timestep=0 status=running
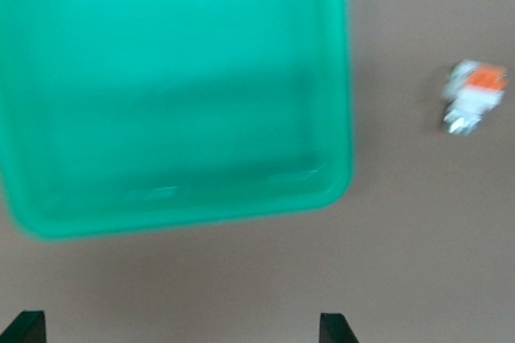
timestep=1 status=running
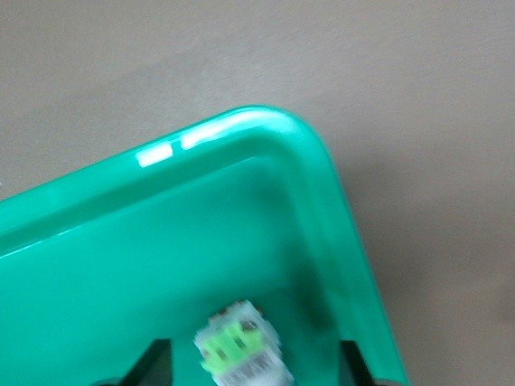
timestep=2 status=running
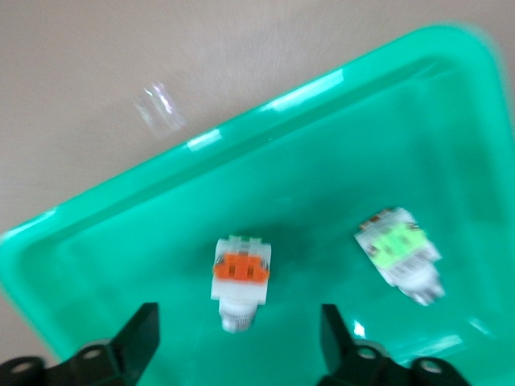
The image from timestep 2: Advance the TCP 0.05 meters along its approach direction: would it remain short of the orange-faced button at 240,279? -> no
